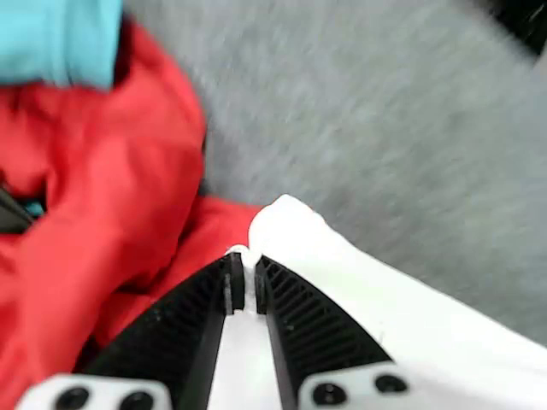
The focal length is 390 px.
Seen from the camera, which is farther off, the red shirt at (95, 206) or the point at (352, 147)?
point at (352, 147)

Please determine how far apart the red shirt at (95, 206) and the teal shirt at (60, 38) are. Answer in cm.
8.5

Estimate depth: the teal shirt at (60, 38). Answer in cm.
18.4

